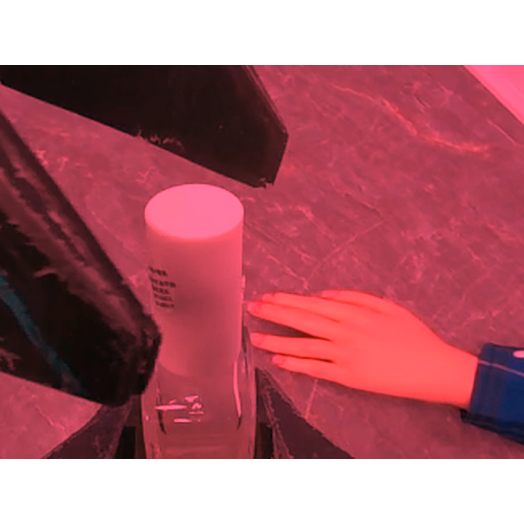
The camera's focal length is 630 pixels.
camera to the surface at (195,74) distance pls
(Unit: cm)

12.6 cm

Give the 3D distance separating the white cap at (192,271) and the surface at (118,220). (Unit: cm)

51.7 cm

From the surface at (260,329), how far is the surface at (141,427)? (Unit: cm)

44.6 cm

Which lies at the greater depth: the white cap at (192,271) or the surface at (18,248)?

The white cap at (192,271)

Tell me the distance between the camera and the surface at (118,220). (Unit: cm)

59.6 cm

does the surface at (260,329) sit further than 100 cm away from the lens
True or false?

False

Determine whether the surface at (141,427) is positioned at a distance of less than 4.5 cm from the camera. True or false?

False

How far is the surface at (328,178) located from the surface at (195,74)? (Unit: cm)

53.2 cm

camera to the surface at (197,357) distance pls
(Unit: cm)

10.6 cm

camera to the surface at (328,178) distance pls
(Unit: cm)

65.0 cm

